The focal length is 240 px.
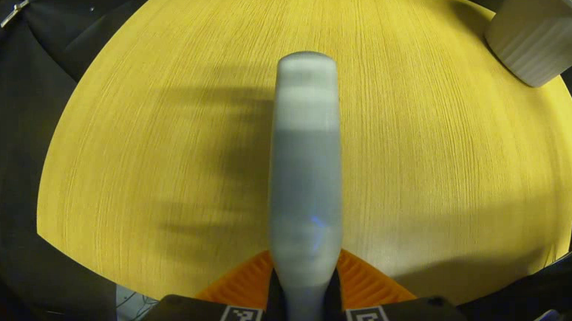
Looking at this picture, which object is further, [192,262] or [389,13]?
[389,13]

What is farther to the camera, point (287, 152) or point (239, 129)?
point (239, 129)

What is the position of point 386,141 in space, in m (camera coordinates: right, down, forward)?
(0.107, -0.022, 0.235)

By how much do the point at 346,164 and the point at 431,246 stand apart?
0.451 feet

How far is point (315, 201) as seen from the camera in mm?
109

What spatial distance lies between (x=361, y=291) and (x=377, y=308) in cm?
2.0

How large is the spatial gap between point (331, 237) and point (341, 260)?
0.029 meters

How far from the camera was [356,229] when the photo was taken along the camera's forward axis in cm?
20.8

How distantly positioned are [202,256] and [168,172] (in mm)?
104

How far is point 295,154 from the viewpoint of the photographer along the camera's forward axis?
117mm

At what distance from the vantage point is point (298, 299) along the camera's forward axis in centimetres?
10.0

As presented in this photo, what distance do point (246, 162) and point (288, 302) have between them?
6.20 inches

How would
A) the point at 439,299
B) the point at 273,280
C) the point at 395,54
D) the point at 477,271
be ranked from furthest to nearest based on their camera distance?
1. the point at 395,54
2. the point at 477,271
3. the point at 273,280
4. the point at 439,299

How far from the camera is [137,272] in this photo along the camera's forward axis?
0.638 ft

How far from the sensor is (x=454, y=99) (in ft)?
0.821

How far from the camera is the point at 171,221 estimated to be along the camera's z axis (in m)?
0.214

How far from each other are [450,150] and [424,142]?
0.038 meters

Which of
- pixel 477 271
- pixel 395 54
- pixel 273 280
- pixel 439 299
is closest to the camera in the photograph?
pixel 439 299

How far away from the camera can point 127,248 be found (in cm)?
20.3

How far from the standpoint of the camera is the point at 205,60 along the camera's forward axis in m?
0.276

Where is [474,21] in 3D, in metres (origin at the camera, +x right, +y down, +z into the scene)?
(0.432, -0.355, 0.317)

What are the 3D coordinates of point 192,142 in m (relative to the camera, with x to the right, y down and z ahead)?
(-0.101, -0.020, 0.239)

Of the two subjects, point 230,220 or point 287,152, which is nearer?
point 287,152
